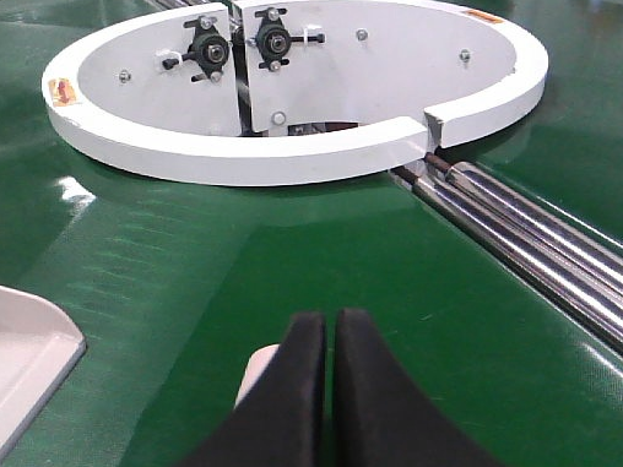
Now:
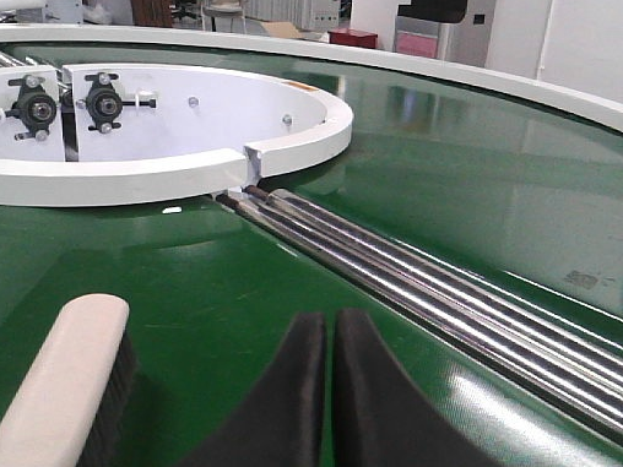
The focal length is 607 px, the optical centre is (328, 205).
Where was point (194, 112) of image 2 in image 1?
[363, 46]
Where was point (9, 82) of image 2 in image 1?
[185, 24]
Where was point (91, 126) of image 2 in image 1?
[261, 64]
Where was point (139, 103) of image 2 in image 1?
[307, 38]
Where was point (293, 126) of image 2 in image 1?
[472, 65]
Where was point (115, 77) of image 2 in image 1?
[284, 12]
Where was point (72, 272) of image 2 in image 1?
[254, 271]
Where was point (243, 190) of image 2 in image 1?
[421, 160]
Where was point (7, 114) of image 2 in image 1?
[185, 58]
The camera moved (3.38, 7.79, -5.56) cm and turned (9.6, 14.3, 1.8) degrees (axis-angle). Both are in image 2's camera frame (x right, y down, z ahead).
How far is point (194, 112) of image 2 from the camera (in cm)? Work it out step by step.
In image 1: (363, 46)
Lens distortion: small
Corrected for the turn = (363, 46) rotated by (-9.6, -14.3, -1.8) degrees = (207, 151)
Disparity in y = 151 - 112 = 39 px
Pixels from centre = 151 - 205 = -54 px
Depth = (focal length * move down - pixels from centre * move ahead) / disparity = (607 * 7.79 - (-54) * (-5.56)) / 39 = (4728.53 - 300.24) / 39 = 4428.29 / 39 = 113.5 cm
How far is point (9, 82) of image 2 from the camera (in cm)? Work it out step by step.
In image 1: (185, 24)
Lens distortion: small
Corrected for the turn = (185, 24) rotated by (-9.6, -14.3, -1.8) degrees = (15, 126)
Disparity in y = 126 - 82 = 44 px
Pixels from centre = 126 - 205 = -79 px
Depth = (focal length * move down - pixels from centre * move ahead) / disparity = (607 * 7.79 - (-79) * (-5.56)) / 44 = (4728.53 - 439.24) / 44 = 4289.29 / 44 = 97.5 cm
